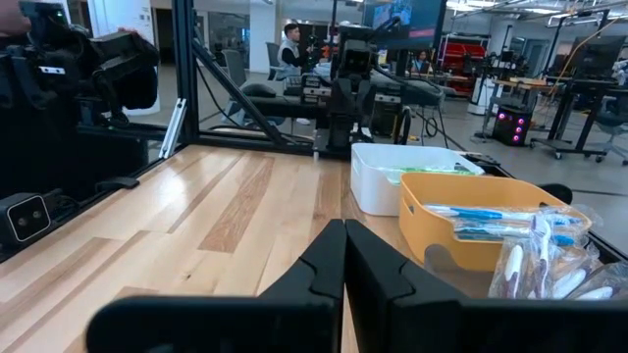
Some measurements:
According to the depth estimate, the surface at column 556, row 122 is 4.48 m from the camera.
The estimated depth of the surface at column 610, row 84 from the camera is 3.86 m.
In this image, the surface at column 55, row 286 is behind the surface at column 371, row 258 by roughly 0.24 m.
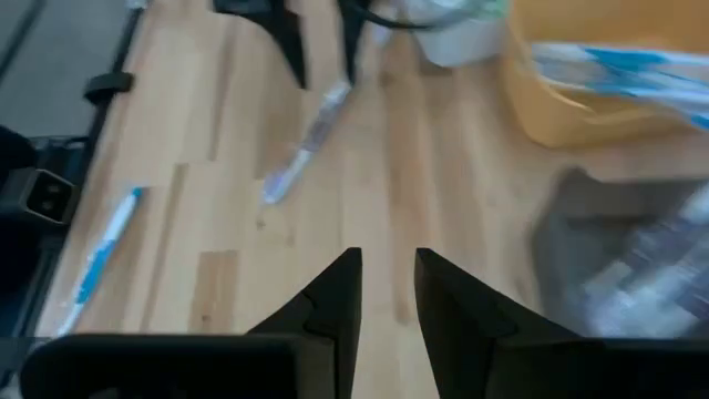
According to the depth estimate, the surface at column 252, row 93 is 0.41 m from the camera.
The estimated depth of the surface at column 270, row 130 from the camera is 0.39 m.
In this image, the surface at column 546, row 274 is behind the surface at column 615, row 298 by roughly 0.06 m.
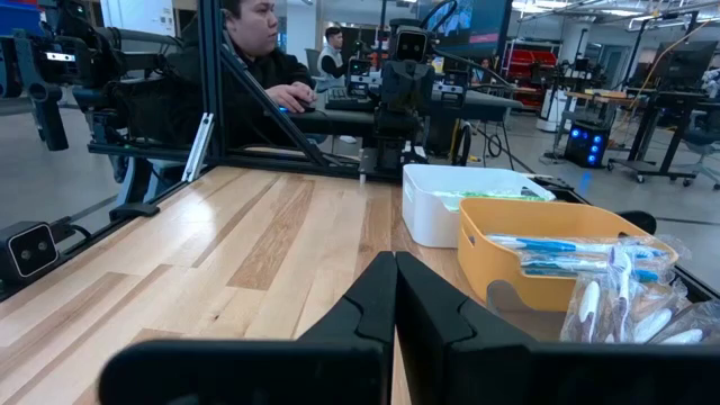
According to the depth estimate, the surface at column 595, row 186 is 3.82 m from the camera.
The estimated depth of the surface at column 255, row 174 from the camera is 0.73 m.
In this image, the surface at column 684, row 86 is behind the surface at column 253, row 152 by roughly 3.08 m.
